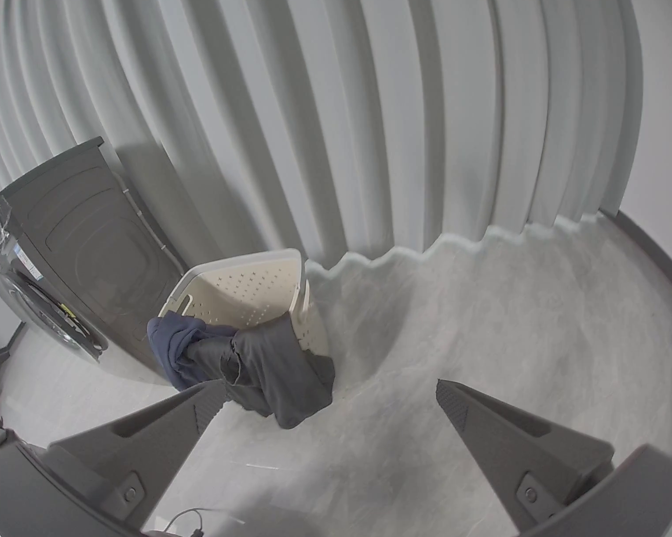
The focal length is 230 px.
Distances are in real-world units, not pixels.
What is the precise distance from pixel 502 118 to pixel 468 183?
0.277m

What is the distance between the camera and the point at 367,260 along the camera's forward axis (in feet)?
3.234

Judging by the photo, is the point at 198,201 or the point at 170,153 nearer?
the point at 170,153

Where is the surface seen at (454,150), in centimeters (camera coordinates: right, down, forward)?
(42.6, -41.8, 71.4)

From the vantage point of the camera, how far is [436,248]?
3.144ft

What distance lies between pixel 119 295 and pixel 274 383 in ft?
1.884

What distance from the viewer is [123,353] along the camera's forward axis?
0.514 metres

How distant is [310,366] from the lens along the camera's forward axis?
15.78 inches

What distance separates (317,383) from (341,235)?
64.2 cm

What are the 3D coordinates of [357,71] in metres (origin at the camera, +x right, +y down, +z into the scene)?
(0.067, -0.561, 0.529)

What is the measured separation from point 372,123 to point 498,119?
0.423m

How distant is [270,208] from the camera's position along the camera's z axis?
0.802 m

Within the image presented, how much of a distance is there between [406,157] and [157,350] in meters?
0.887

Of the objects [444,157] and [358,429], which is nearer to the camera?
[358,429]

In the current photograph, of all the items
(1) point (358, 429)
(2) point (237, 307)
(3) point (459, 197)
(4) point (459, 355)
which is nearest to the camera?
(1) point (358, 429)

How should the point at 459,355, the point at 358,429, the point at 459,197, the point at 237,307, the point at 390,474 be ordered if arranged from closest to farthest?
the point at 390,474 → the point at 358,429 → the point at 459,355 → the point at 237,307 → the point at 459,197

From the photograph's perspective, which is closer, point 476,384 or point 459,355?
point 476,384

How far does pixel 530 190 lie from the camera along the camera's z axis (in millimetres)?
727

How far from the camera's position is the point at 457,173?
764 millimetres

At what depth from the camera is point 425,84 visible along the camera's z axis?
1.744 ft

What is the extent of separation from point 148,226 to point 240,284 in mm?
436

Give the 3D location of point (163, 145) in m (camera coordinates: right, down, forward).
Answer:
(-0.566, -0.411, 0.581)

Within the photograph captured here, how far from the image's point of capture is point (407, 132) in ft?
2.127
